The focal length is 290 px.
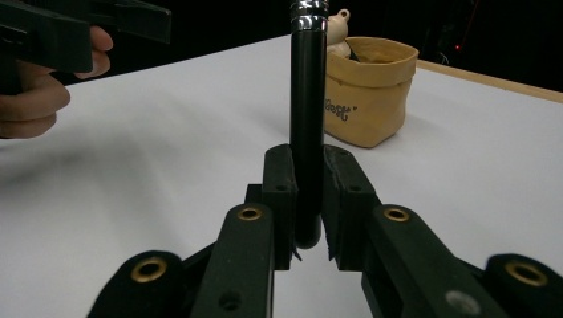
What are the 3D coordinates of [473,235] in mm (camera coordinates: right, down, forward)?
(119, 47, 177)

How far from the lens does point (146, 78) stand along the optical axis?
0.410 metres

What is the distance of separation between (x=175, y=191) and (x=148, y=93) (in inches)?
8.17

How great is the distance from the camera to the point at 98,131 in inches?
11.57

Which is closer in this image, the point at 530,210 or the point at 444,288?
the point at 444,288

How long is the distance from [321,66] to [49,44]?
4.90 inches

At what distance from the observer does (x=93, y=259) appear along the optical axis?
17.3 centimetres

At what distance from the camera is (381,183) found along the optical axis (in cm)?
21.9

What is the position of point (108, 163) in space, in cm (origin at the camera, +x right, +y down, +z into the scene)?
(-15.1, 0.4, 25.1)

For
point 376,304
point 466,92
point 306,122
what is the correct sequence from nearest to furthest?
point 376,304 < point 306,122 < point 466,92

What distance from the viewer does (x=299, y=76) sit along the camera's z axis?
0.277ft

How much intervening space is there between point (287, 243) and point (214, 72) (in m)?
0.401

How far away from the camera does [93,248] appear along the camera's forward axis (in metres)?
0.179

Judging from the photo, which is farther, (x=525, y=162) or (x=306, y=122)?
(x=525, y=162)

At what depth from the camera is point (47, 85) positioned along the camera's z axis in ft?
0.650

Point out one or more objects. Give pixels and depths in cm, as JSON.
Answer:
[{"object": "pot", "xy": [364, 89], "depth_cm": 22.6}, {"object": "black handle", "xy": [306, 119], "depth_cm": 8.5}]

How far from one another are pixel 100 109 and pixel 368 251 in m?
0.362

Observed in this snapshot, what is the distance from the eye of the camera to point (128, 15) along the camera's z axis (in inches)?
8.29
